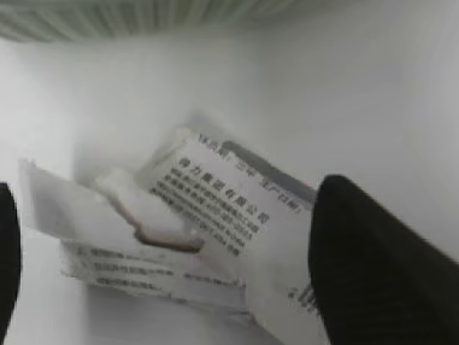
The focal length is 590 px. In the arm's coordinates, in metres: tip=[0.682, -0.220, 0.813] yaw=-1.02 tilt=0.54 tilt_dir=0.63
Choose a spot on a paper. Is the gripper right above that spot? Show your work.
Paper: at (194, 227)
Where the gripper would land: (170, 212)
Offset right in the image ≈ 0.006 m
Offset up in the image ≈ -0.004 m
Image right, in the arm's axes = (cos(yaw), sin(yaw)) = (cos(-1.02), sin(-1.02)) = (0.523, -0.852)
Image up, in the arm's axes = (-sin(yaw), cos(yaw)) = (0.852, 0.523)
Move = offset right × image right + offset up × image up = 0.006 × (0.523, -0.852) + (-0.004) × (0.852, 0.523) = (0.000, -0.007) m
Goal = tip + move = (0.682, -0.220) + (0.000, -0.007) = (0.682, -0.227) m
Length of the move = √(0.000² + (-0.007)²) = 0.007 m
Lined up (within 0.02 m)? 0.007 < 0.02, so yes
